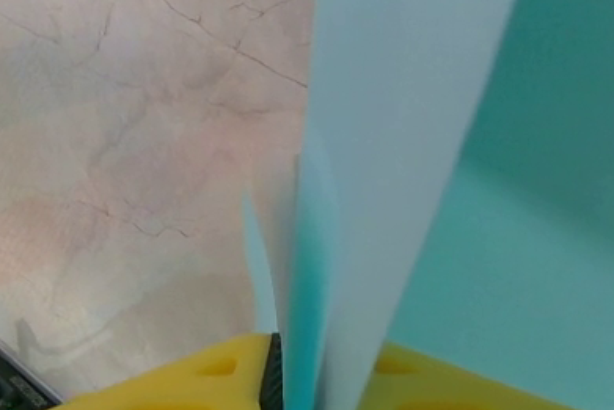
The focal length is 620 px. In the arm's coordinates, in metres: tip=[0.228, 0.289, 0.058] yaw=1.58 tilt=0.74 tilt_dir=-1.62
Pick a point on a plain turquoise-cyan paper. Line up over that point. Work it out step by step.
Plain turquoise-cyan paper: pixel (610, 269)
Spot straight below the gripper: (456, 237)
Offset right in the picture ≈ 0.027 m
Offset up in the picture ≈ 0.005 m (as if seen from straight overhead; perspective puts the point's pixel below the landing spot)
Picture right, in the arm's axes = (cos(yaw), sin(yaw)) = (cos(1.58), sin(1.58)) = (-0.009, 1.000)
Picture up, in the arm's axes = (-sin(yaw), cos(yaw)) = (-1.000, -0.009)
Move = offset right * picture right + offset up * picture up = 0.027 * (-0.009, 1.000) + 0.005 * (-1.000, -0.009) = (-0.005, 0.027) m
New position = tip + move = (0.228, 0.289) + (-0.005, 0.027) = (0.223, 0.316) m
Distance to move = sqrt((-0.005)^2 + 0.027^2) = 0.027 m
Lined up before moving (within 0.02 m)? 0.027 >= 0.02, so no
